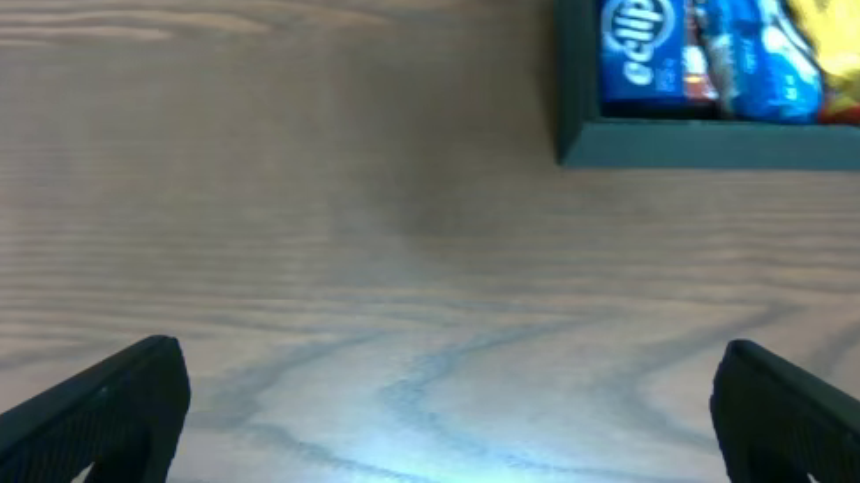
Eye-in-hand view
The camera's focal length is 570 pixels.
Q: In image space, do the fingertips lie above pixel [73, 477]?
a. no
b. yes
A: b.
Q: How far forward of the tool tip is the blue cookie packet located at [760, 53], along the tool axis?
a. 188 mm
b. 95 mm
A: a.
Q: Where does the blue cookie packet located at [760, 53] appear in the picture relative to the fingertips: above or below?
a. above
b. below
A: a.
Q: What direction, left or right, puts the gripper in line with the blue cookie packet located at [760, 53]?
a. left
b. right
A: b.
